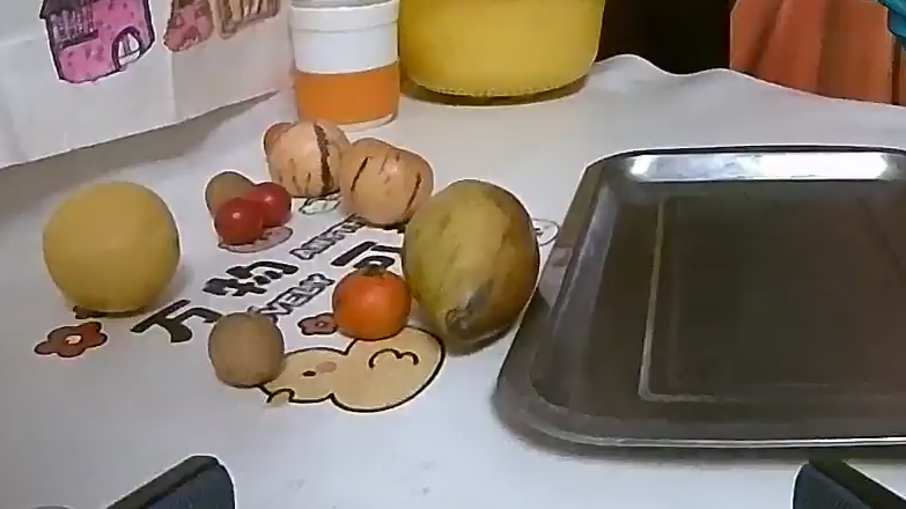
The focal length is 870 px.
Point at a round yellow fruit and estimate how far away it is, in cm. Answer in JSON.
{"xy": [108, 244], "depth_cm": 32.4}
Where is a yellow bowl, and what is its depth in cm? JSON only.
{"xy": [513, 41], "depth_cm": 64.6}
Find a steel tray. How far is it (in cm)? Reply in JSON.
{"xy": [724, 296], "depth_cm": 34.8}
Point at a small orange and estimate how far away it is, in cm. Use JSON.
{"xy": [372, 301], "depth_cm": 31.6}
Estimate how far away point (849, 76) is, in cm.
94.7
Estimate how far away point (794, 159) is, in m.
0.483
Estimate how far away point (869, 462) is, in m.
0.238
